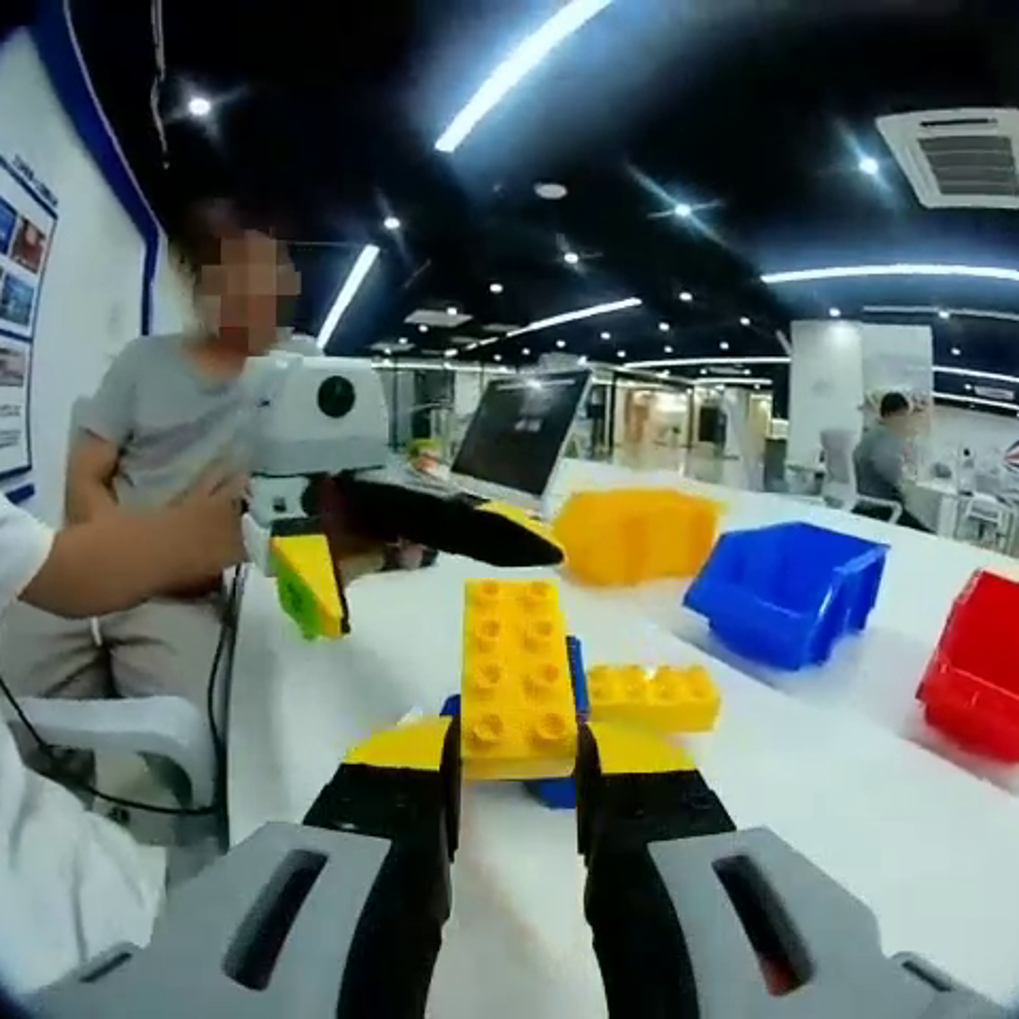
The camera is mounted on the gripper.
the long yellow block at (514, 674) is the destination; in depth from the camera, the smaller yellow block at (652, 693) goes closer
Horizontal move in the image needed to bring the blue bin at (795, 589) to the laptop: left.
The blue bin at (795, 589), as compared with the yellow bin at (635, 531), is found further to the right in the image.
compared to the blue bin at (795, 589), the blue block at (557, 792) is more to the left in this shot.
